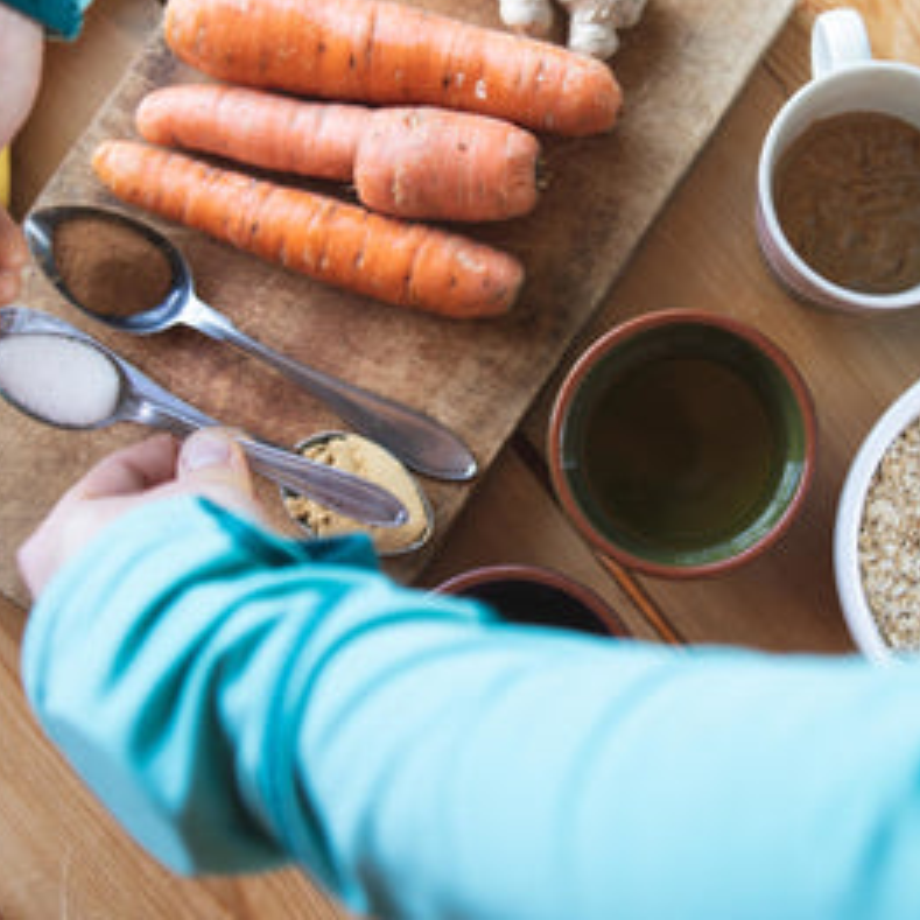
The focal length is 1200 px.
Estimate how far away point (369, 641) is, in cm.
27.6
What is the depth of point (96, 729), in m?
0.289
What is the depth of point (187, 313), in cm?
45.0
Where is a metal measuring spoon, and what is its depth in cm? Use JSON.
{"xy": [211, 323], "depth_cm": 44.9}
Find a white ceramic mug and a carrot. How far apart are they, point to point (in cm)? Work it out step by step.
White ceramic mug: at (911, 106), depth ≈ 42.3 cm
Carrot: at (379, 54), depth ≈ 45.8 cm
Difference in the image plane ≈ 19.7 cm
Depth difference = 45.8 - 42.3 = 3.5 cm
Straight-line distance = √(difference in the image plane² + depth difference²) = √(19.7² + 3.5²) = 20.0 cm
